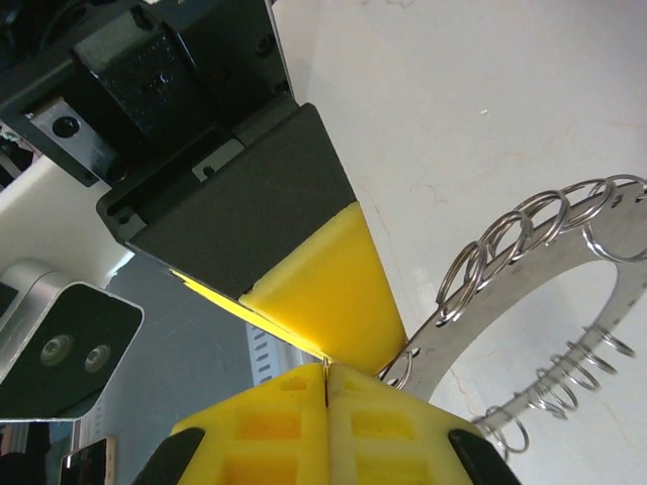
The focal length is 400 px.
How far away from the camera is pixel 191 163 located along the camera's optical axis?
11.2 cm

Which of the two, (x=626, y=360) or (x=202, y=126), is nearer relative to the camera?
(x=202, y=126)

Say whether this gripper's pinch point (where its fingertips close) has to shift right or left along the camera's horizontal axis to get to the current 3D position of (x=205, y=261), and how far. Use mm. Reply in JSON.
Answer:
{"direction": "left", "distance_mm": 28}

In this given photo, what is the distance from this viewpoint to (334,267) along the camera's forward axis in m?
0.088

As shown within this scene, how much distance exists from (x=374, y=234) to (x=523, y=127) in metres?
0.136

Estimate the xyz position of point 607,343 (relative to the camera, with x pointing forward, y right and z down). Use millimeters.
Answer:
(214, 155, 55)

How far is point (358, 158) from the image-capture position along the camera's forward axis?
14.68 inches

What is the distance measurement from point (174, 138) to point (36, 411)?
91 mm

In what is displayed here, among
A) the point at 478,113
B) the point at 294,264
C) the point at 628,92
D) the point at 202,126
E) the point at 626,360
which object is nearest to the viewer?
the point at 294,264

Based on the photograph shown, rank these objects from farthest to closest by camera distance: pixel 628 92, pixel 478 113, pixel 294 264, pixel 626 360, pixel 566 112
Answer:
1. pixel 478 113
2. pixel 566 112
3. pixel 628 92
4. pixel 626 360
5. pixel 294 264

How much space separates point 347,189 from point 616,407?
21.2 cm

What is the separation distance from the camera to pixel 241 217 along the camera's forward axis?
0.093m

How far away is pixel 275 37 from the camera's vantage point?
0.104 metres

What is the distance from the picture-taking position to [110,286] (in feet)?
2.242

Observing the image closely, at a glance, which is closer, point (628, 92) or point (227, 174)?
point (227, 174)

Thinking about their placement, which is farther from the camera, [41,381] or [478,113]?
[478,113]

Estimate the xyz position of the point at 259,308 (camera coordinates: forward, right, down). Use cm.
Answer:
(8.5, -1.3, 1.4)

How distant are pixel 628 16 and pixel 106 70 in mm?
308

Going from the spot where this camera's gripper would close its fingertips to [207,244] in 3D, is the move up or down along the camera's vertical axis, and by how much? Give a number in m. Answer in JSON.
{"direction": "up", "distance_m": 0.033}

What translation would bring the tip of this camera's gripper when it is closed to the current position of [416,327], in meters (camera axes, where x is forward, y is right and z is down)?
(0.199, 0.068, 0.029)

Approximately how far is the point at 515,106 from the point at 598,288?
139mm

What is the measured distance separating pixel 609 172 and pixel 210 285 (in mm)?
251

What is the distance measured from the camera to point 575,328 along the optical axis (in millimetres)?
227

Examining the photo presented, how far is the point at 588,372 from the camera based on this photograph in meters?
0.218

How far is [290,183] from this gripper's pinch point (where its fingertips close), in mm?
49

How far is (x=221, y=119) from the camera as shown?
0.369 feet

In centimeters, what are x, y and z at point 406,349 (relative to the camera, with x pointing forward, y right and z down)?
(9.8, 2.1, 2.6)
